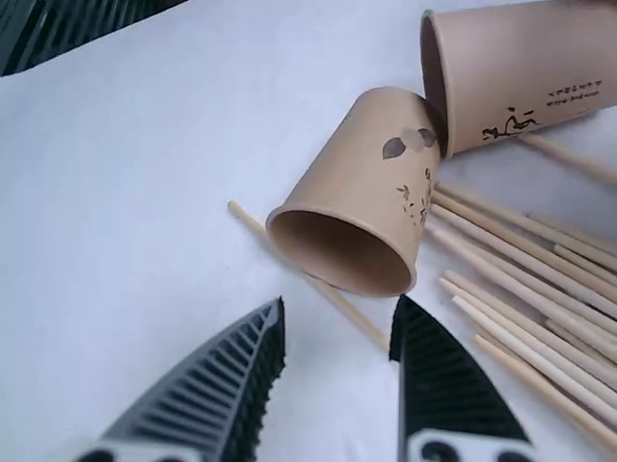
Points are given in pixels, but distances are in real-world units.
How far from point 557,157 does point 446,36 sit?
84 mm

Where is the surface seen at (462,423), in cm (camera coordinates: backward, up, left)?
(-8.6, -3.9, -3.2)

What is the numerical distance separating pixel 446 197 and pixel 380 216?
0.07 metres

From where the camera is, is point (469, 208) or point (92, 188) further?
point (92, 188)

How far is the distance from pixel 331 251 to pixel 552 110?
11.2cm

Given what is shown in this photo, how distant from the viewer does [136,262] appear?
26.5cm

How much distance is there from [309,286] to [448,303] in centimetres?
6.6

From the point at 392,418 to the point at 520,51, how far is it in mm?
155

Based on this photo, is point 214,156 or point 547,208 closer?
point 547,208

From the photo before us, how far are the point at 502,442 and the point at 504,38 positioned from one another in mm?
145

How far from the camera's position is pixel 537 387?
0.554ft

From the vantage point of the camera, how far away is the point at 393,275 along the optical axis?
0.19 metres

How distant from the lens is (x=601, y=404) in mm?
160

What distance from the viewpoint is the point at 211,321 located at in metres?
0.23

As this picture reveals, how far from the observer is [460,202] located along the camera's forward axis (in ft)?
0.69

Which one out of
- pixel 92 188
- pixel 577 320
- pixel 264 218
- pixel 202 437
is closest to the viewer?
pixel 202 437

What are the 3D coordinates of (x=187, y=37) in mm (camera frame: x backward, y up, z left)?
(-343, 147, 86)

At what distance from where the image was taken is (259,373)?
10.8 cm

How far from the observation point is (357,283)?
8.09 inches

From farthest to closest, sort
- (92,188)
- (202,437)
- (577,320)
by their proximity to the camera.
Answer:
(92,188)
(577,320)
(202,437)

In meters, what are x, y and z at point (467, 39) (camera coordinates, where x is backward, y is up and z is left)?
(-0.166, 0.070, -0.063)

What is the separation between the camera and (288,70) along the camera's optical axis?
28.3cm
